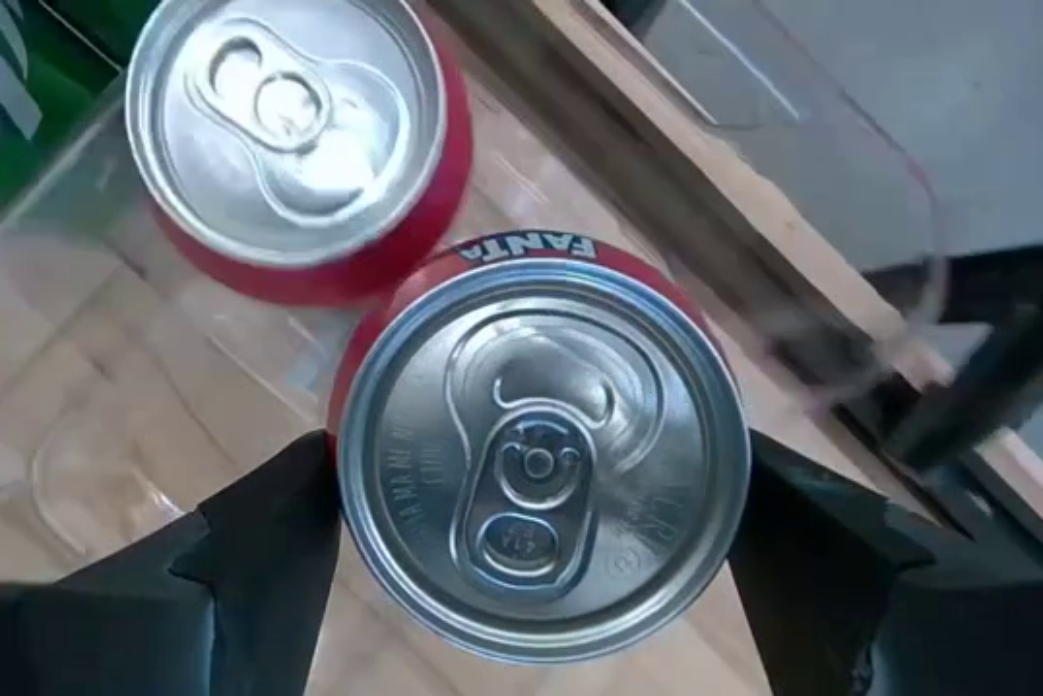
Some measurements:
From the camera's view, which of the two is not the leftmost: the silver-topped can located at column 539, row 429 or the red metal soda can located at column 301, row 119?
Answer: the silver-topped can
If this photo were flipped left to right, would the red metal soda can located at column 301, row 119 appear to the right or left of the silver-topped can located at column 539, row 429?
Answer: right
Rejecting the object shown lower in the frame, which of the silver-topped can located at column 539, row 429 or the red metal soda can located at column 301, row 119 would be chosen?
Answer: the red metal soda can
